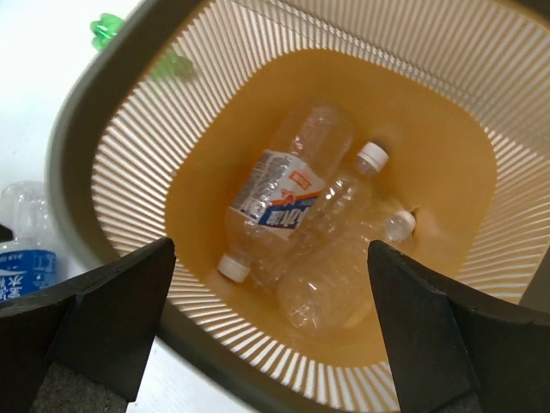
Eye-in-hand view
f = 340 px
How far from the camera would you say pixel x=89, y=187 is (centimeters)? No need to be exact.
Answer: 18 cm
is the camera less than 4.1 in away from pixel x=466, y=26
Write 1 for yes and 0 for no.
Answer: 0
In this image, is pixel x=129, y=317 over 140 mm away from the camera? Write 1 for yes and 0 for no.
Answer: 0
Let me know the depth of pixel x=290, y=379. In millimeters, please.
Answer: 140 mm
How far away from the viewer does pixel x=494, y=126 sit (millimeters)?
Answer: 239 mm
